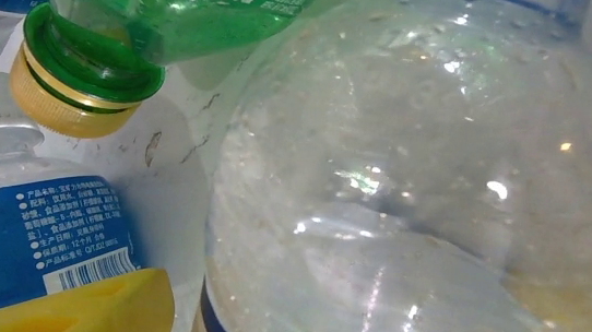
1. Treated as a south-up map, would the yellow cap seen at (68, 119) lie to the north of the pocari sweat bottle seen at (431, 220)?
A) no
B) yes
A) no
2. Scanning this photo from bottom to top, which do you reach first, the yellow cap seen at (68, 119) or the pocari sweat bottle seen at (431, 220)?
A) the pocari sweat bottle
B) the yellow cap
A) the pocari sweat bottle
3. Sweeping your eyes right to left across the picture, which one do you see second, the pocari sweat bottle seen at (431, 220) or the yellow cap seen at (68, 119)?
A) the pocari sweat bottle
B) the yellow cap
B) the yellow cap
4. Which side of centre, right or left, is the only one the yellow cap seen at (68, 119) is absent from?
A) right
B) left
A) right
